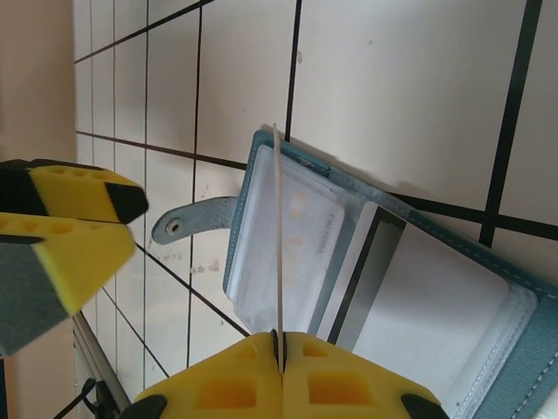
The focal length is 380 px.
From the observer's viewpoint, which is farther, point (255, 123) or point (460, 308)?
point (255, 123)

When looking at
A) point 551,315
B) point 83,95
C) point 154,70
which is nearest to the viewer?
point 551,315

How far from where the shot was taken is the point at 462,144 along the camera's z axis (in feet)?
0.396

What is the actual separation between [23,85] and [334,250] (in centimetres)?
63.7

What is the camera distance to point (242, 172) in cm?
22.0

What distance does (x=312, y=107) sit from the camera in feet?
0.564

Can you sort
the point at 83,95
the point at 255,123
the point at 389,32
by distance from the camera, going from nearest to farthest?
1. the point at 389,32
2. the point at 255,123
3. the point at 83,95

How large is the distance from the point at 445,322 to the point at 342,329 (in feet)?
0.144

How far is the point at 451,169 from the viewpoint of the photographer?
4.87 inches

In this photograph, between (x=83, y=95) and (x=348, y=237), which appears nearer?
(x=348, y=237)

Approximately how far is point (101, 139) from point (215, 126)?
285 mm

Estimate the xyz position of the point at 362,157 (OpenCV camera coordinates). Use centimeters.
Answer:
(3.3, -2.1, 15.2)

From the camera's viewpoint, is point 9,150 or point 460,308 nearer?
point 460,308

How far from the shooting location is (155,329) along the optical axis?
0.351m

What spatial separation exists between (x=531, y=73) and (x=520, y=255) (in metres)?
0.051

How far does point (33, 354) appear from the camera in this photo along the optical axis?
0.672m

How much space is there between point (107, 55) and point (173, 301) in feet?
0.953

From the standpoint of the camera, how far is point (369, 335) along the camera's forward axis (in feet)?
0.468

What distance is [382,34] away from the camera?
14.1 cm

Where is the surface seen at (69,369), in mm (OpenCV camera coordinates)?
(-410, 311, 716)

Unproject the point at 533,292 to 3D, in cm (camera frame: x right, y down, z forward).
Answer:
(7.0, 2.3, 10.2)

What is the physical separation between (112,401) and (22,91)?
0.484 metres

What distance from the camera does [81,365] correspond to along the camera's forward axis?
0.658 metres
